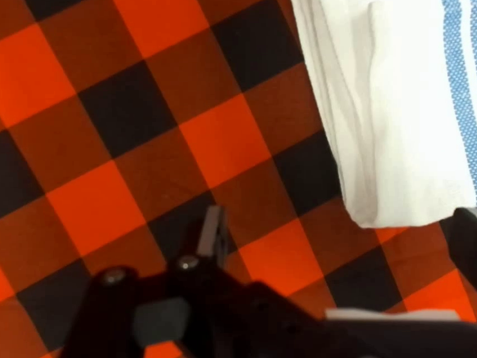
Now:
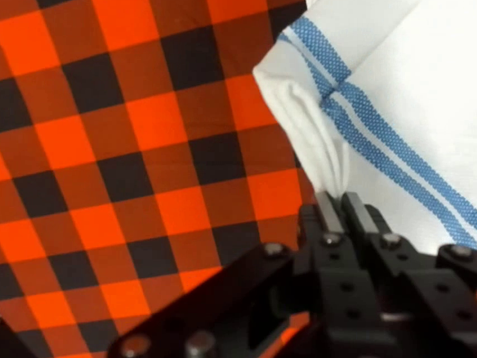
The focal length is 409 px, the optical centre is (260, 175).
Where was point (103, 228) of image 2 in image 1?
out of view
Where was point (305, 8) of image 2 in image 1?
[313, 144]
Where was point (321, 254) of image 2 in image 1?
on the gripper
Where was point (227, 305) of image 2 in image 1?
on the gripper
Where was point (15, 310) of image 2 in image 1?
out of view
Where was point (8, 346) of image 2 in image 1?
out of view
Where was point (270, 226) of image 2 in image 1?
out of view
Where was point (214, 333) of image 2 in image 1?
on the gripper
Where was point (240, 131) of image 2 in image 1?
hidden
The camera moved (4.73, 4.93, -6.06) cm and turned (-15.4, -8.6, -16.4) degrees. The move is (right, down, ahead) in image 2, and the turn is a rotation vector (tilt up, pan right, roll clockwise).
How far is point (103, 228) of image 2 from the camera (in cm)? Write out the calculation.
Match in image 1: out of view, so can't triangulate
Depth by eye ≈ 36.6 cm
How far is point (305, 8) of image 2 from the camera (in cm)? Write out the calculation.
Match in image 1: (313, 144)
Lens distortion: small
With the camera's turn undone = (313, 144) rotated by (15.4, 8.6, 16.4) degrees = (405, 54)
Shift in x = 405 - 305 = 100 px
Pixels from centre = 405 - 260 = 145 px
Depth = (focal length × move right - pixels from centre × move ahead) / shift = (409 × 4.73 - 145 × (-6.06)) / 100 = (1934.57 - (-878.7)) / 100 = 2813.27 / 100 = 28.1 cm
